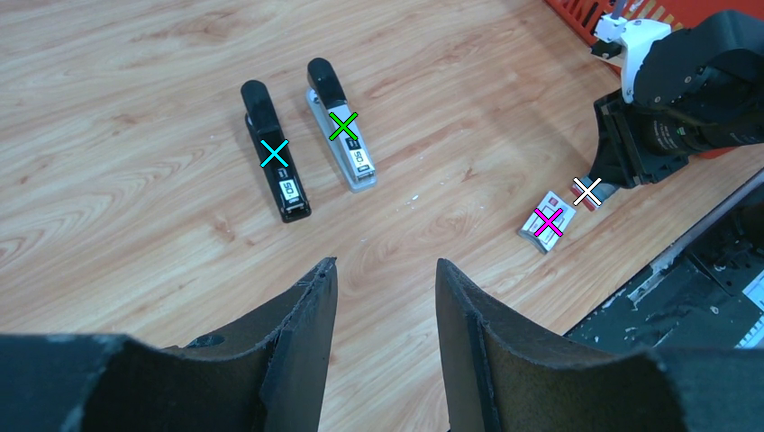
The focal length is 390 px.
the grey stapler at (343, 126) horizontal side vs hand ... left
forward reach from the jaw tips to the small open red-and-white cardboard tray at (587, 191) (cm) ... 24.3
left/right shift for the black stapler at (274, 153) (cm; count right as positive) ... -11.5
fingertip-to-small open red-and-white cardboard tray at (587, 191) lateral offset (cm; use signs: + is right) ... +24.1
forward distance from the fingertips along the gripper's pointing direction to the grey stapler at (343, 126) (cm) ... 26.1
